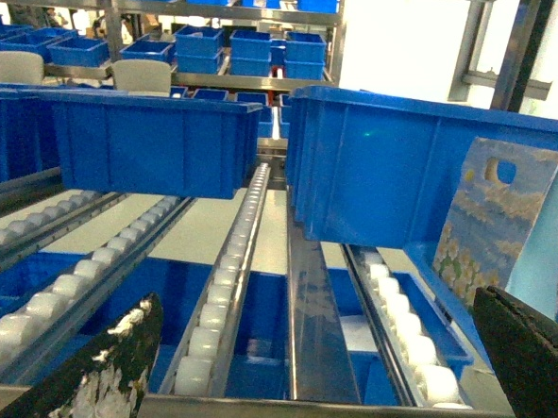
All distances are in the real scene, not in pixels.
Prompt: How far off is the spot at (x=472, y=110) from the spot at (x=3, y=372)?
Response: About 461 mm

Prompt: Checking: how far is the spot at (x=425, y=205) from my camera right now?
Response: About 427 mm

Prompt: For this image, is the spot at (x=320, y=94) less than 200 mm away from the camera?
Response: No

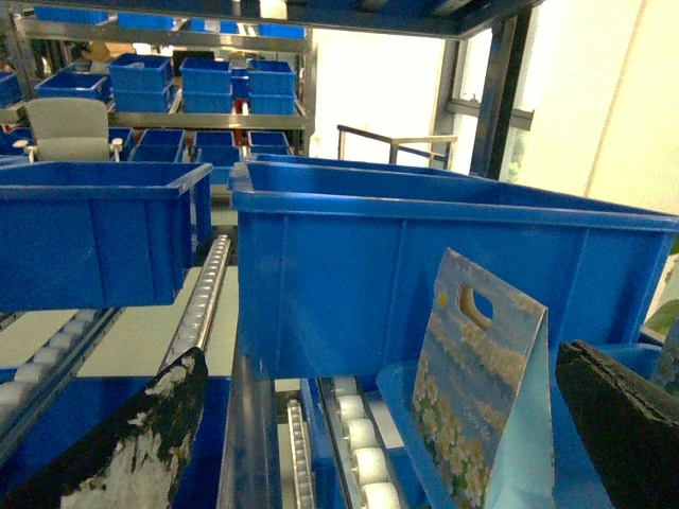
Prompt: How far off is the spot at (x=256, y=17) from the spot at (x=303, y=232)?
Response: About 668 mm

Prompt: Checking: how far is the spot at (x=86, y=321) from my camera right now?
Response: About 557 mm

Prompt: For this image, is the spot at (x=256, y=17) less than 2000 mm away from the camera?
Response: Yes

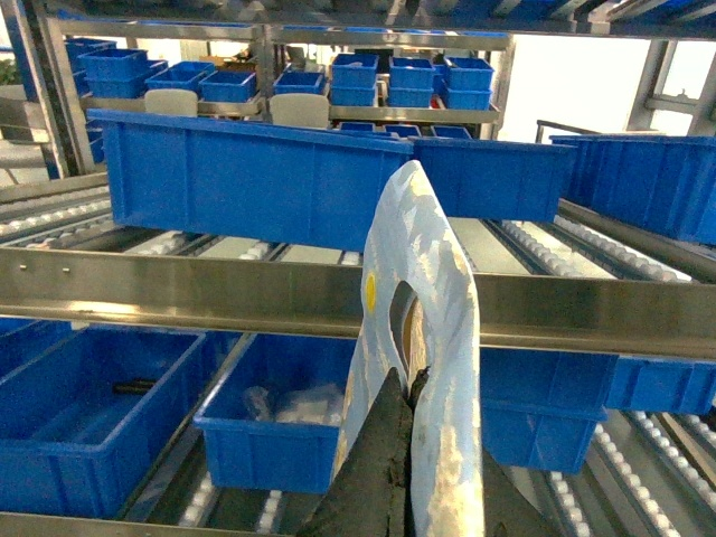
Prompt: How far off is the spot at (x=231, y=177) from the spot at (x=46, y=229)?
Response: About 472 mm

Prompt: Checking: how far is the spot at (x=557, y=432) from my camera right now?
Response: About 954 mm

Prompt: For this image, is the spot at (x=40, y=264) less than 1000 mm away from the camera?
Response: Yes

